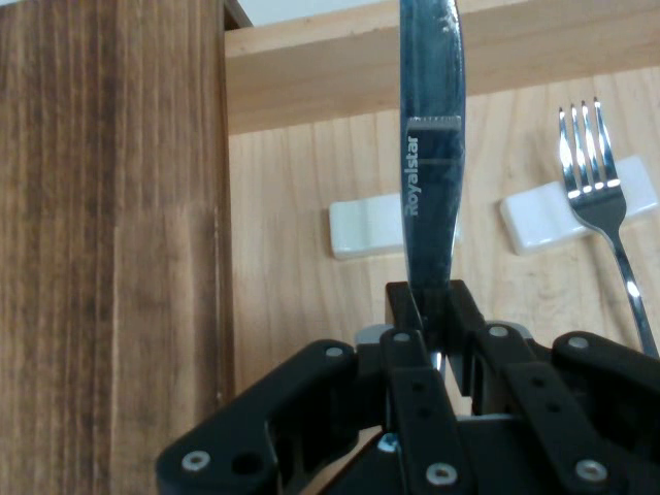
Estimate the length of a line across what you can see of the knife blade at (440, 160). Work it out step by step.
True size ≈ 1.7 cm
Edges: (401, 160), (463, 160)
Apparent size = 463 − 401 = 62 px
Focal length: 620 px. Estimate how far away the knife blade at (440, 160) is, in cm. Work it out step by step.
Distance from the camera = focal length × true size / apparent size = 620 × 1.7 / 62 = 17.0 cm
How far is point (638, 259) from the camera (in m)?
0.332
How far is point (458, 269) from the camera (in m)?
0.351
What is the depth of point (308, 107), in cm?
37.6
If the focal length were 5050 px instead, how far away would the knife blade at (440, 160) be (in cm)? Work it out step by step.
Distance from the camera = focal length × true size / apparent size = 5050 × 1.7 / 62 = 138.5 cm
